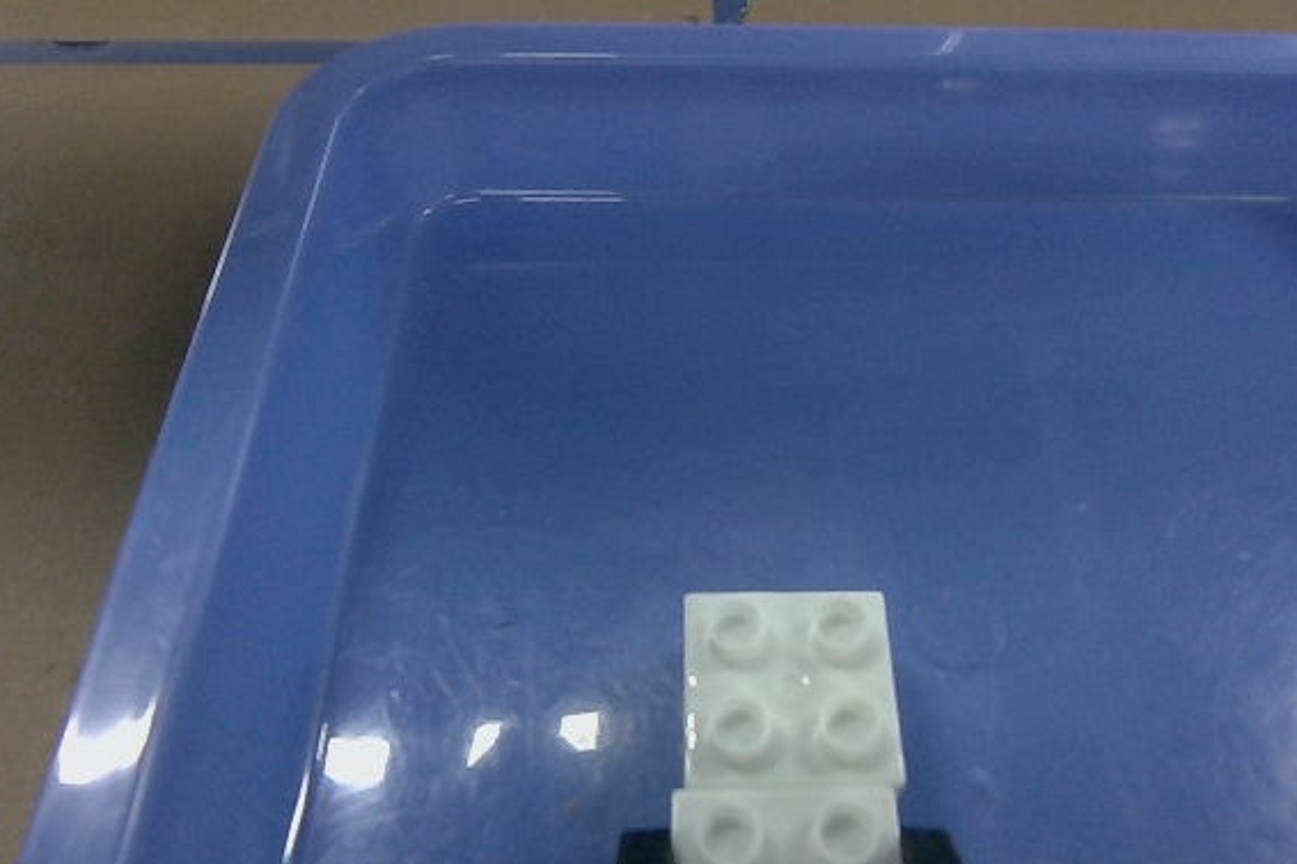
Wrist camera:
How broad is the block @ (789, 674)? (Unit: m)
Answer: My estimate is 0.031 m.
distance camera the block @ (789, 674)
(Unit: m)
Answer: The block @ (789, 674) sits about 0.164 m away.
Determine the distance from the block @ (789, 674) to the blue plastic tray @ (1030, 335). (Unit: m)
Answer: Estimated: 0.108 m.
